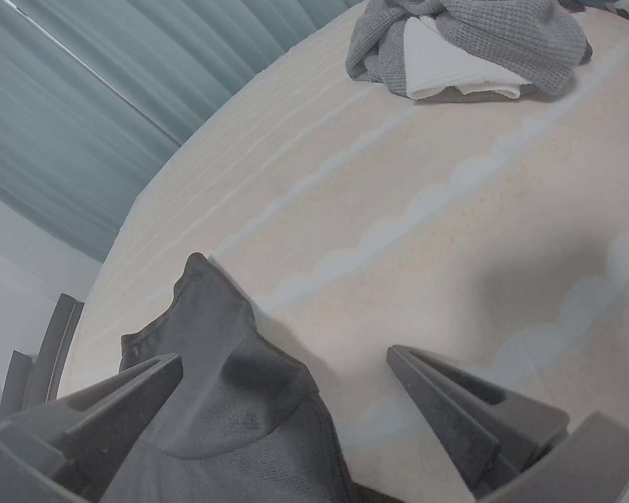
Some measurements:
The camera's distance to pixel (473, 173) comes out to 4.0 inches.
Of pixel (291, 83) and pixel (246, 408), the one farther from the camera is pixel (291, 83).
In camera coordinates, pixel (377, 53) has a depth of 7.2 inches.
